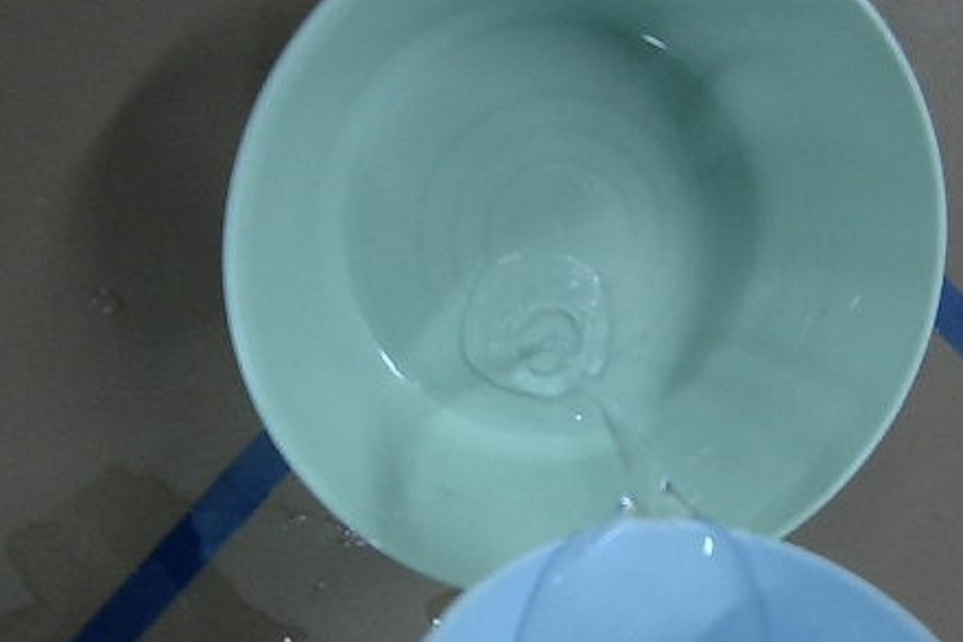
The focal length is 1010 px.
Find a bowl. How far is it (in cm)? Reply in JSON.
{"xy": [584, 232], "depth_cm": 20.3}
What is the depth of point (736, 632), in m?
0.150
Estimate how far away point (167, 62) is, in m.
0.185
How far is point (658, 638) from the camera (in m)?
0.150
